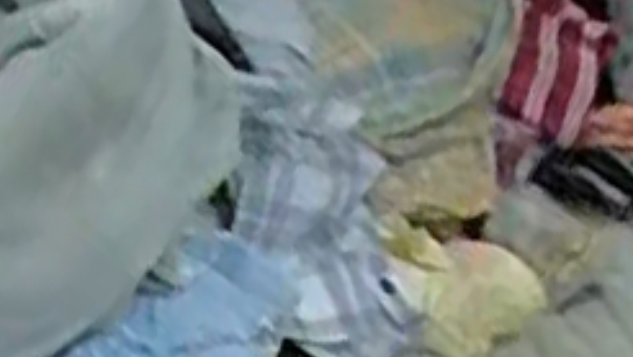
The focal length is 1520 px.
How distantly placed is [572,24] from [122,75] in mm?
621

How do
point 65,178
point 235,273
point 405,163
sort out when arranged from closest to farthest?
point 65,178, point 235,273, point 405,163

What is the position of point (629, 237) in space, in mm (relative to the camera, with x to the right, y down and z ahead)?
(222, 43, 1123)

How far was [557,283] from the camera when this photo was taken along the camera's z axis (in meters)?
1.009

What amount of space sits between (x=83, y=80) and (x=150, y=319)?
7.35 inches

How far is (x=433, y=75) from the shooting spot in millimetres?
1091

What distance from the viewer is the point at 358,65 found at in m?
1.077

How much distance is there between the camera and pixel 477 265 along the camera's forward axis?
3.179 feet

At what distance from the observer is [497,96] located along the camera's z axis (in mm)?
1168

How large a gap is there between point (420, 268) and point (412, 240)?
0.77 inches

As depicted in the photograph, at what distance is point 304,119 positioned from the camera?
944 mm

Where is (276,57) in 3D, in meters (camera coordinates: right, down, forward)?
(-0.023, -0.069, 0.872)

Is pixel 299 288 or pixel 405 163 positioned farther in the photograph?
pixel 405 163

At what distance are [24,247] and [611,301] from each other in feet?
1.567

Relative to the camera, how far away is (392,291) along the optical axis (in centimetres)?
95.8

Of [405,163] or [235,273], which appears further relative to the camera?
[405,163]

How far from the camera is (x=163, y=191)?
77.1 cm

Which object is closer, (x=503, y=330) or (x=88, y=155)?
(x=88, y=155)

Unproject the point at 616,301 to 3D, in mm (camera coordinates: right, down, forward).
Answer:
(200, 83, 1051)

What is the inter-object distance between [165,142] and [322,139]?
21.9cm

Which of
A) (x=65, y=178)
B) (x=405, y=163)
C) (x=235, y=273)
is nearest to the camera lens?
(x=65, y=178)

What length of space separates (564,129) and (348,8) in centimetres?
24.2

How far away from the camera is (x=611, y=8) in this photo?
125.6cm
